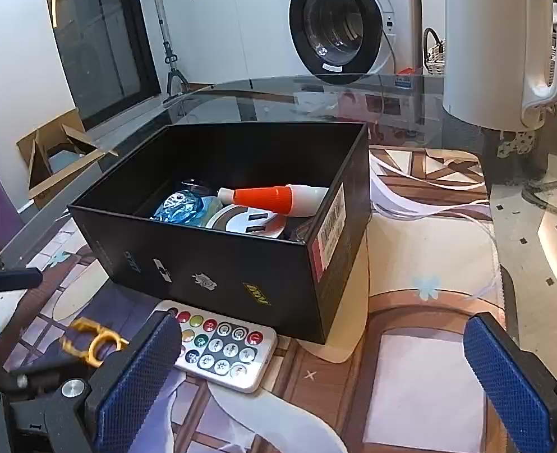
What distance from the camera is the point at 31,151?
1.145 metres

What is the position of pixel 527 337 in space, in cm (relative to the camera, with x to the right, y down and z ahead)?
(13.5, 6.3, 14.6)

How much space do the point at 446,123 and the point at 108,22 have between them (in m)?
2.307

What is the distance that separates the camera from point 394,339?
0.170 m

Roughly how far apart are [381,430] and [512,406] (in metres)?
0.085

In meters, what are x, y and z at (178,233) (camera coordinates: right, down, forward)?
(-0.049, 0.004, 0.163)

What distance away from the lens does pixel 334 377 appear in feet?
0.528

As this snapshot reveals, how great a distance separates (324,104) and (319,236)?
1.265 feet

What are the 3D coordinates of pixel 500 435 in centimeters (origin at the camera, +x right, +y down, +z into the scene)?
(9.8, 9.9, 11.2)

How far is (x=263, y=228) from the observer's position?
9.05 inches

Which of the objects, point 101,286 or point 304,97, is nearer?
point 101,286

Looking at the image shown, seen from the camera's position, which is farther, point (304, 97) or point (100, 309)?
point (304, 97)

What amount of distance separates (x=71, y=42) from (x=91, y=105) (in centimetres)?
46.3

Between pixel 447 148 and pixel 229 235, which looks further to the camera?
pixel 447 148

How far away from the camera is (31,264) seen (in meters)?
0.294

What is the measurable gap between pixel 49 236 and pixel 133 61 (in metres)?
2.190

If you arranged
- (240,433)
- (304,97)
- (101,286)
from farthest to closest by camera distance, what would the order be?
(304,97) > (101,286) > (240,433)

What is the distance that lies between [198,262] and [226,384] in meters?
0.064

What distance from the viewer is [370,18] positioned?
985 millimetres

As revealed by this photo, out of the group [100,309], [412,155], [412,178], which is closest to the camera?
[100,309]

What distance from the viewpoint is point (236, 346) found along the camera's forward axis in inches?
7.06

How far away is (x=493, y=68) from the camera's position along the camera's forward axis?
29.9 centimetres

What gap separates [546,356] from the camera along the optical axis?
13.4 centimetres
